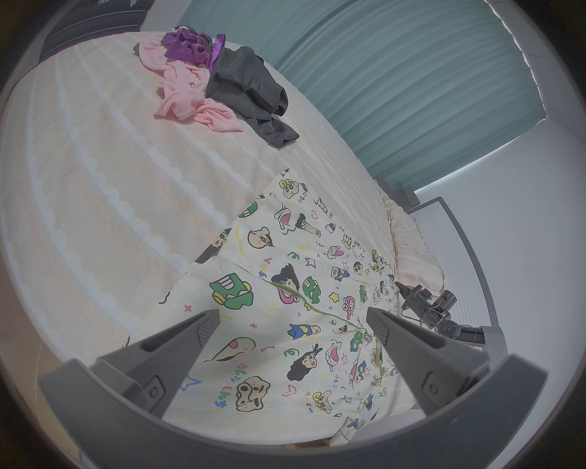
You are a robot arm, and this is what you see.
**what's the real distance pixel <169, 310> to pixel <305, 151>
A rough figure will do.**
49 centimeters.

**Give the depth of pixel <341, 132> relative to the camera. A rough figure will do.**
127 centimeters.

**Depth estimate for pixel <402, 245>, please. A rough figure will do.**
72 centimeters.

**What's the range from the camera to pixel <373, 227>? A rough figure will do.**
62 centimeters.

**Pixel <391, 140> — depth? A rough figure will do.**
118 centimeters.

